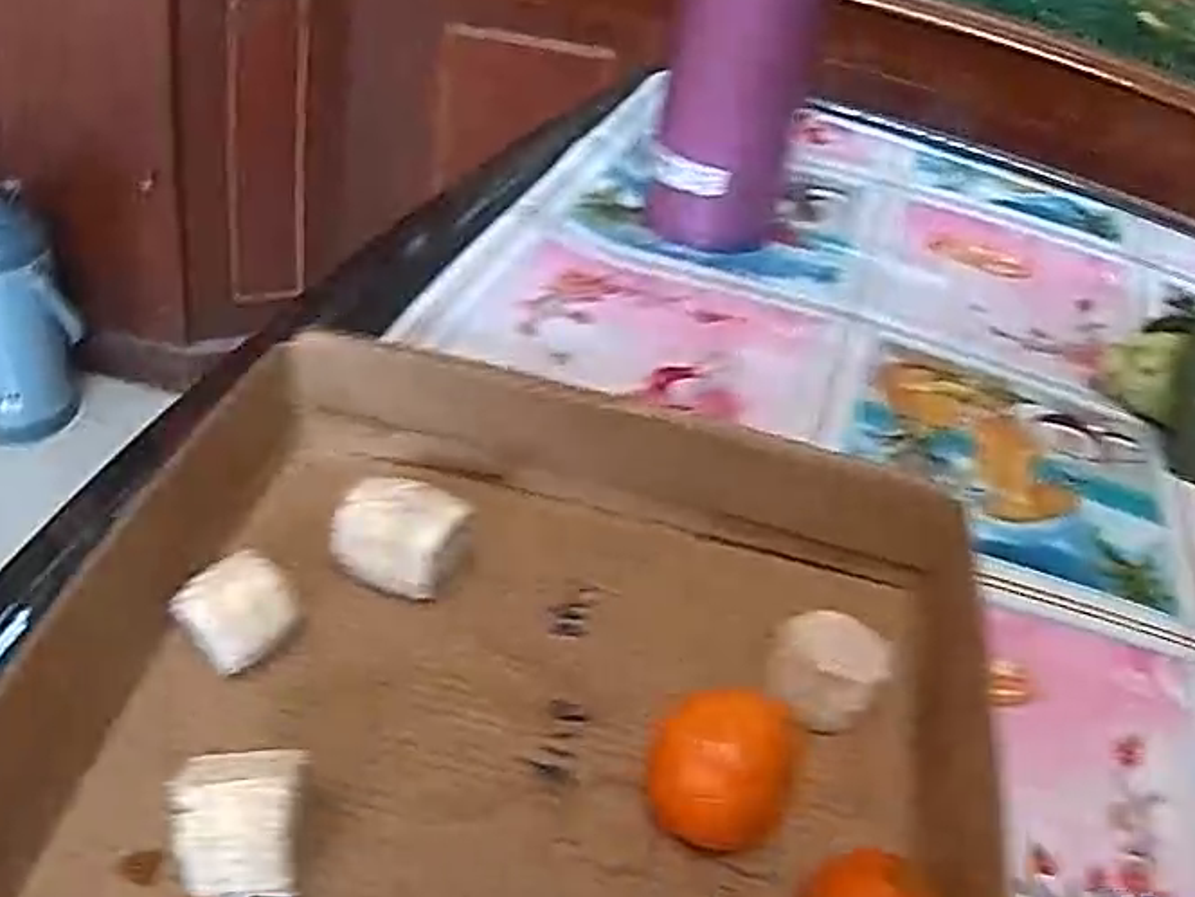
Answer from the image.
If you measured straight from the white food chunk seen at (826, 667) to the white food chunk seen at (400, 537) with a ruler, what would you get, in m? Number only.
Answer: 0.111
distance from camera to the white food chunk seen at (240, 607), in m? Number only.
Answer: 0.243
